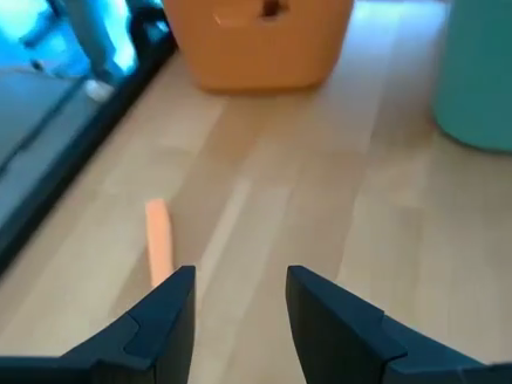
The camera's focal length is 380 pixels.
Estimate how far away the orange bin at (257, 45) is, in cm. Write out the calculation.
Physical size ≈ 15.5 cm
Edge pixels: (178, 45), (341, 45)
Apparent size = 341 − 178 = 163 px
Distance = focal length × physical size / apparent size = 380 × 15.5 / 163 = 36.1 cm
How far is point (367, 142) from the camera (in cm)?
32.8
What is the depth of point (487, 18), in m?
0.226
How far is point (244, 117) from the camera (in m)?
0.376
